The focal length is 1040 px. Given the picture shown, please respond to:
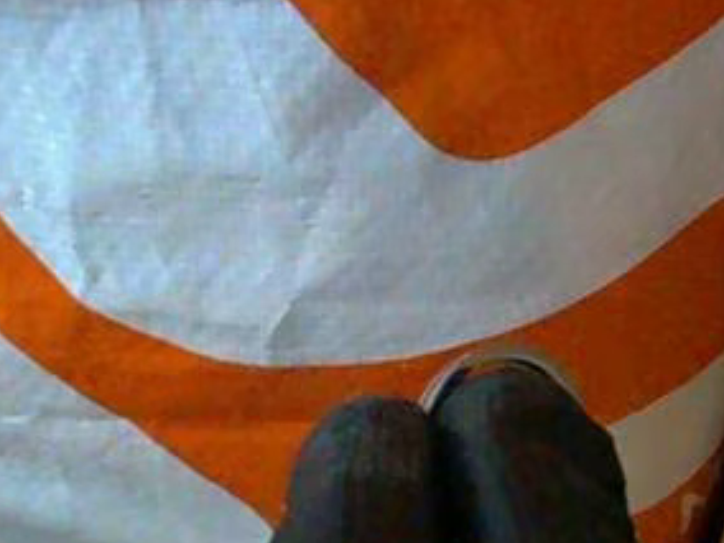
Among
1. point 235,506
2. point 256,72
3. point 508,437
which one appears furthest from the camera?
point 235,506

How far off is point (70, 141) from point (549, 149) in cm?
7.9

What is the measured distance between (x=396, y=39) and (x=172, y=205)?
0.154 feet

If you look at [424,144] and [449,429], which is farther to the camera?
[424,144]

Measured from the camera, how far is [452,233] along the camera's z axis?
179 mm

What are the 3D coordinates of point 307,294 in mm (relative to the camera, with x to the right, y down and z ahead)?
(-10, 4, 185)

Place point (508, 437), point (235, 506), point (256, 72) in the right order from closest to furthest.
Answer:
point (508, 437) < point (256, 72) < point (235, 506)

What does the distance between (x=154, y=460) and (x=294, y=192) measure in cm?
8.2

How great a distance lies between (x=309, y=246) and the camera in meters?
0.179

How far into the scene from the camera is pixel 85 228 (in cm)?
18.0

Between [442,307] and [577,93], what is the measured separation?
4.5 centimetres

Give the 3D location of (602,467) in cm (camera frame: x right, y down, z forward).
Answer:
(1.9, 1.6, 8.2)

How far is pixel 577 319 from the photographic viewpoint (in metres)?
0.194

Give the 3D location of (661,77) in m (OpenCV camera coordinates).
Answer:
(0.048, -0.031, 0.167)

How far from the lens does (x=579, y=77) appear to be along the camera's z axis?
0.165 m

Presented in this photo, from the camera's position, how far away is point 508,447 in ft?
0.260

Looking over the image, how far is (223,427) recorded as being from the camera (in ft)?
0.707

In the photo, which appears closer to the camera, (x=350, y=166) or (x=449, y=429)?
(x=449, y=429)

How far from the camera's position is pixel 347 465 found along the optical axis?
76 mm

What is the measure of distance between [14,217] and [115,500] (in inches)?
3.23

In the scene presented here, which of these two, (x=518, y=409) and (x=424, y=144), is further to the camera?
(x=424, y=144)

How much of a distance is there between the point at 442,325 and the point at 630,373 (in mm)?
41

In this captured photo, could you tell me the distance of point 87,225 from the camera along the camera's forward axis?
0.589ft
